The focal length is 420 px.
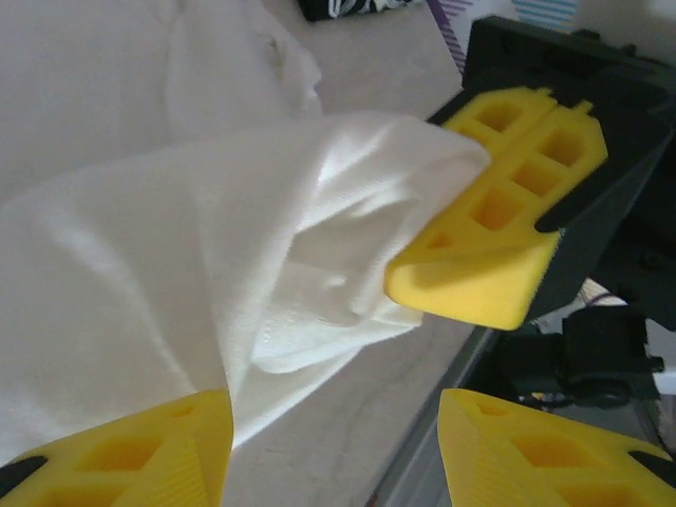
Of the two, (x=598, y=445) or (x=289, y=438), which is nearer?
(x=598, y=445)

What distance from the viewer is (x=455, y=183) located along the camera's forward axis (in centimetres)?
10.0

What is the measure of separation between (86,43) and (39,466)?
0.266 m

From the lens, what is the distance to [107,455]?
0.229ft

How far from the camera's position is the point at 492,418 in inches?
2.93

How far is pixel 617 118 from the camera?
3.87 inches

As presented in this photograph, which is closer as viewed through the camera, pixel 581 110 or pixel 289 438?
pixel 581 110

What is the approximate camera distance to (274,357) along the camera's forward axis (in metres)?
0.119

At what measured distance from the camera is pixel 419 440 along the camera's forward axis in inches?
14.08

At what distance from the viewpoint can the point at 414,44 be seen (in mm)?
511

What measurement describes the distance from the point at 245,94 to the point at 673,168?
280 millimetres

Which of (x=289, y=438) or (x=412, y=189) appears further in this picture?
(x=289, y=438)

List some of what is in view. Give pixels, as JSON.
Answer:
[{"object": "shirt", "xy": [158, 263]}]

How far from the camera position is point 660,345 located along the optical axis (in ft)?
1.138

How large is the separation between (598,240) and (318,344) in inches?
3.03

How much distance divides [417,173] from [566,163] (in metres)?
0.040

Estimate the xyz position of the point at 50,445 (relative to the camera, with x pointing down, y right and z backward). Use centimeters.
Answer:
(3.1, -4.7, -6.8)

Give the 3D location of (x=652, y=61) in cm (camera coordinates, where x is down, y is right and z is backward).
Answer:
(-5.4, 9.0, -11.5)
